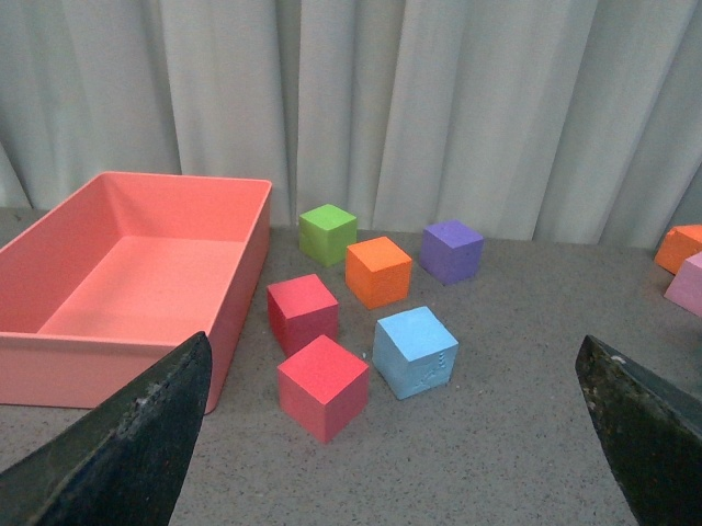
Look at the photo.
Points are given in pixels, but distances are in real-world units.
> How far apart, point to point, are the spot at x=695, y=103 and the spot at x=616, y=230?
0.210 m
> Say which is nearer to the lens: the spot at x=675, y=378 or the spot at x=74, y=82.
the spot at x=675, y=378
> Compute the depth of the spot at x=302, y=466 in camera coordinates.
0.371 m
